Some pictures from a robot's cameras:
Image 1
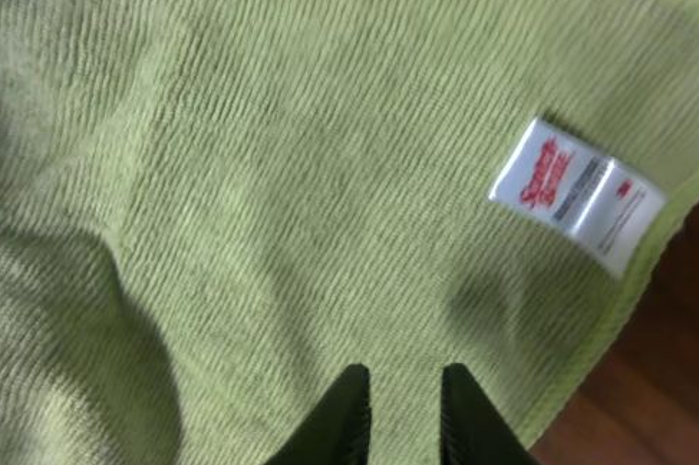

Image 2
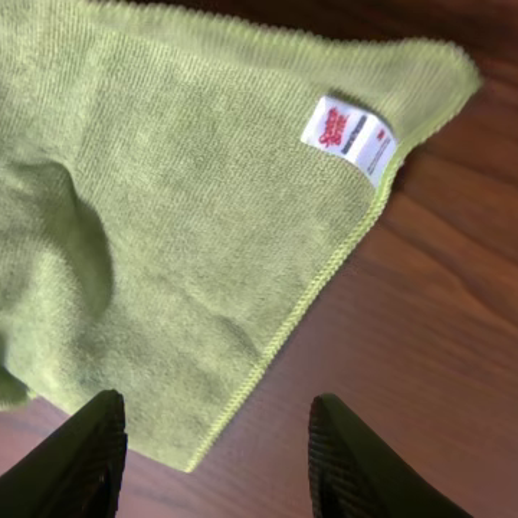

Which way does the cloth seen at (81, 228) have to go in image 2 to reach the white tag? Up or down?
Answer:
up
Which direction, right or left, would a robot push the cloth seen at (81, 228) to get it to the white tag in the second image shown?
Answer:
right
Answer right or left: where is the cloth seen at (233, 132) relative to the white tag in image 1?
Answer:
left
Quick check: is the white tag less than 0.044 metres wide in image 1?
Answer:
Yep.
